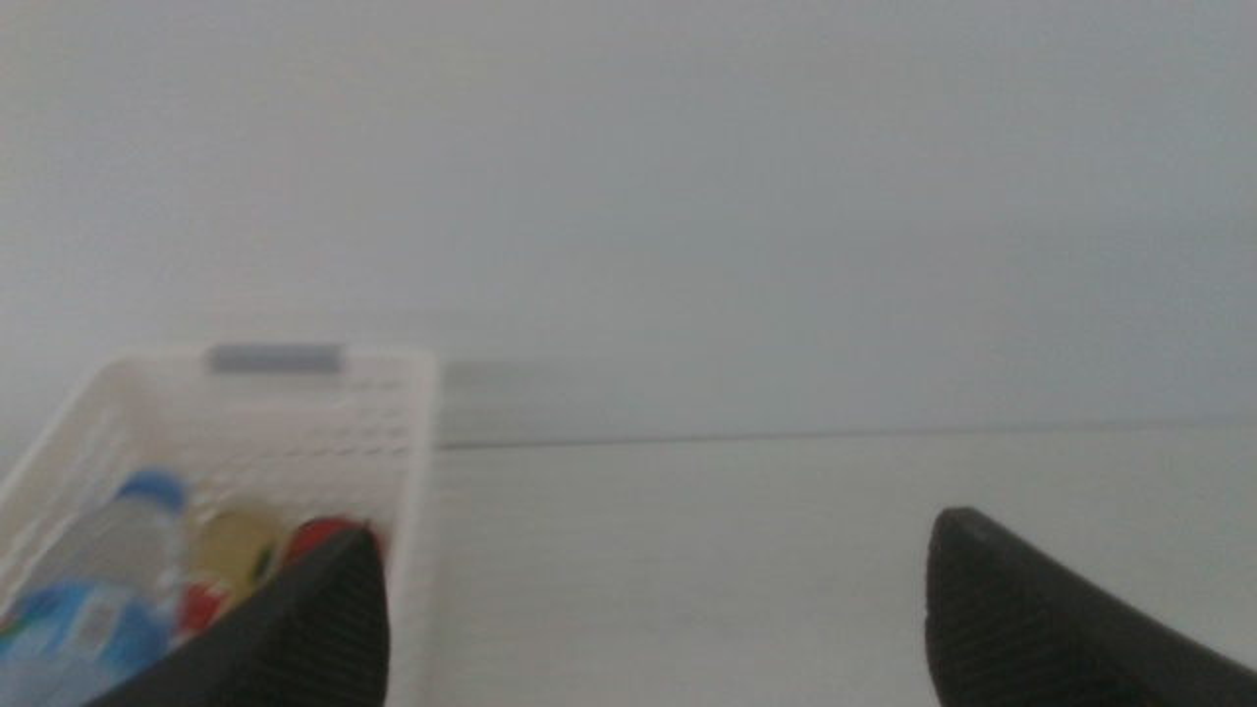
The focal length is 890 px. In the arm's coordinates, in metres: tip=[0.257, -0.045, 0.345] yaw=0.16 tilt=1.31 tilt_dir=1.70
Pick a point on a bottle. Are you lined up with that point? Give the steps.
Bottle: at (93, 615)
Where the gripper would land, going straight down: below the image
Error right in the image ≈ -0.213 m
Error up in the image ≈ 0.164 m
Image right, in the arm's axes = (cos(yaw), sin(yaw)) = (cos(0.16), sin(0.16)) = (0.987, 0.159)
Image up, in the arm's axes = (-sin(yaw), cos(yaw)) = (-0.159, 0.987)
Move = error right * image right + error up * image up = -0.213 * (0.987, 0.159) + 0.164 * (-0.159, 0.987) = (-0.236, 0.128) m
Target = tip + move = (0.257, -0.045) + (-0.236, 0.128) = (0.021, 0.083) m
Distance to move = sqrt((-0.236)^2 + 0.128^2) = 0.268 m
Lined up (within 0.02 m)? 0.268 >= 0.02, so no
